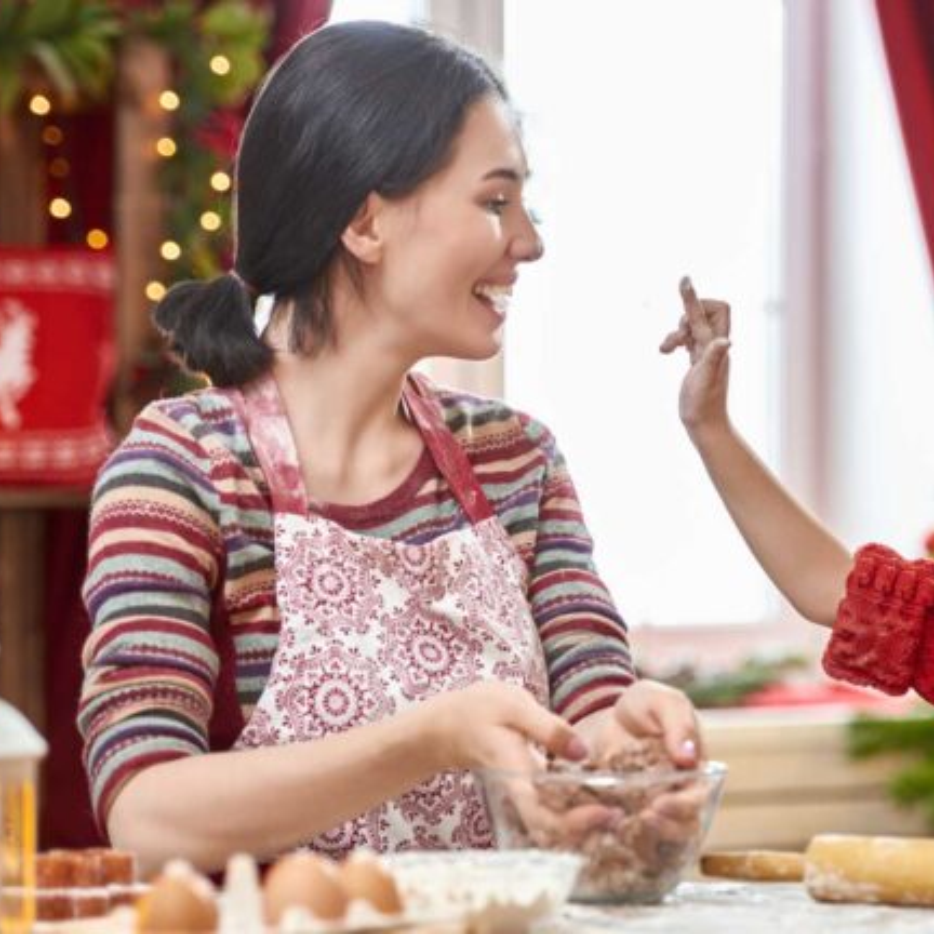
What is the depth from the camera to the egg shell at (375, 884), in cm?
176.9
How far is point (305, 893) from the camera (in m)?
1.748
